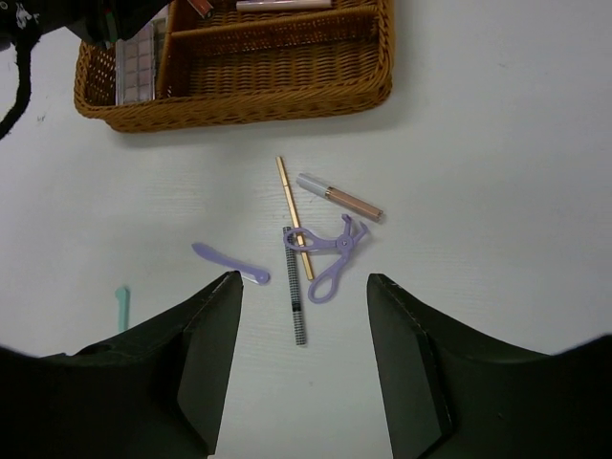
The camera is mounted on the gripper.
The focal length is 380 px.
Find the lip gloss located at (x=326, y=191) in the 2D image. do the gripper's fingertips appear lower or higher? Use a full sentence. In the 2D image, the gripper's fingertips appear lower than the lip gloss located at (x=326, y=191).
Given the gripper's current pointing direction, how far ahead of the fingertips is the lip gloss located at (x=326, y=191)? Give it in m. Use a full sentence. The approach depth from the fingertips to the lip gloss located at (x=326, y=191) is about 0.223 m.
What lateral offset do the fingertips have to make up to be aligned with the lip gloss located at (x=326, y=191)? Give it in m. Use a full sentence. To be in line with the lip gloss located at (x=326, y=191), the fingertips should slide 0.025 m right.
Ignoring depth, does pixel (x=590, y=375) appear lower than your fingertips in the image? Yes.
